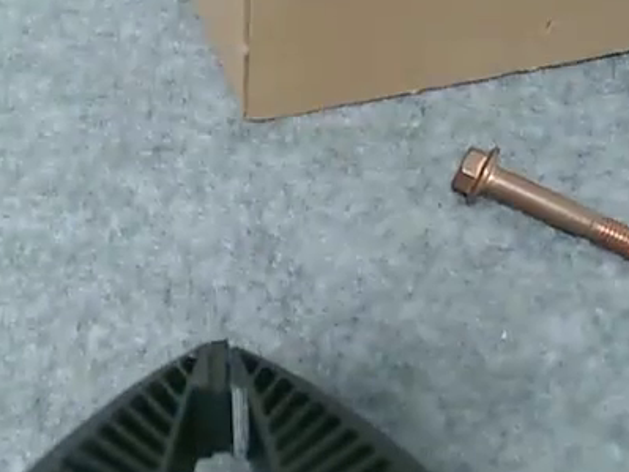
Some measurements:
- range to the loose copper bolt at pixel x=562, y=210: 0.237 m
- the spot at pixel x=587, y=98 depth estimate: 0.287 m
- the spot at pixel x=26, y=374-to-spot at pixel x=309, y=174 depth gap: 0.056 m
